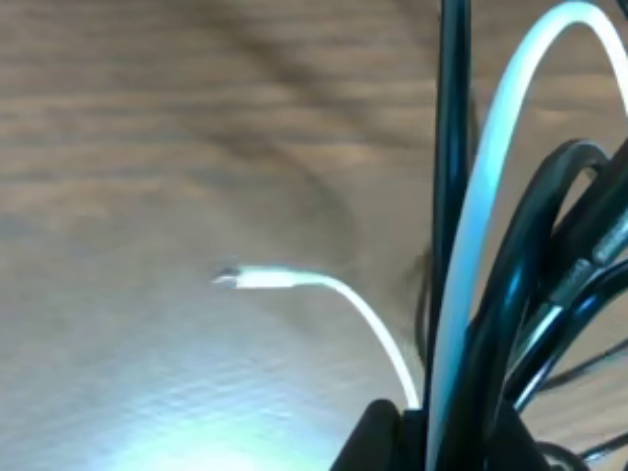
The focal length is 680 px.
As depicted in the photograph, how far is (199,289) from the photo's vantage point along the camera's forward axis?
0.314 meters

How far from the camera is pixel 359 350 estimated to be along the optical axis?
32.9 cm

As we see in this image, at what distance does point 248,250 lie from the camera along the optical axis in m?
0.318

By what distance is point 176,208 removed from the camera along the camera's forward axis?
312mm

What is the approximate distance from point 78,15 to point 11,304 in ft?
0.400

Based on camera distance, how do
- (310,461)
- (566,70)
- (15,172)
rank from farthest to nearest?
(566,70), (310,461), (15,172)

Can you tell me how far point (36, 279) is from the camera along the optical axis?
0.991 ft

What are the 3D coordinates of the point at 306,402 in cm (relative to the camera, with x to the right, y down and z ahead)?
(-0.2, 7.7, 32.4)

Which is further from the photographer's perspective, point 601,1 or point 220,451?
point 601,1

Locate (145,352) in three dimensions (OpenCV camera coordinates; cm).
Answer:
(-6.9, 4.9, 31.0)

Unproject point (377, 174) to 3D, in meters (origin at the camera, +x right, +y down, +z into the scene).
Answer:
(0.032, -0.030, 0.330)

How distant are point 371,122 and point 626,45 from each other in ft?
0.530

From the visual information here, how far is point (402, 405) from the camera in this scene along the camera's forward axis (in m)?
0.332

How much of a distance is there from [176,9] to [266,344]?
0.155 meters

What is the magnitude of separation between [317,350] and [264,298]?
1.37 inches

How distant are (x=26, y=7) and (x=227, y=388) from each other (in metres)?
0.181

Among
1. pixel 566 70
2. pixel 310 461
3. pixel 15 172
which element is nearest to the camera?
pixel 15 172

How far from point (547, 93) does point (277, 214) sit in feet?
0.519

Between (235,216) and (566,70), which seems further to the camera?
(566,70)

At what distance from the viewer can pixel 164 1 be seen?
0.311 m

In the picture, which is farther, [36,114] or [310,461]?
[310,461]

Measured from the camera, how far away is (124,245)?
0.308m

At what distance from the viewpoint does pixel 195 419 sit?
0.314 m
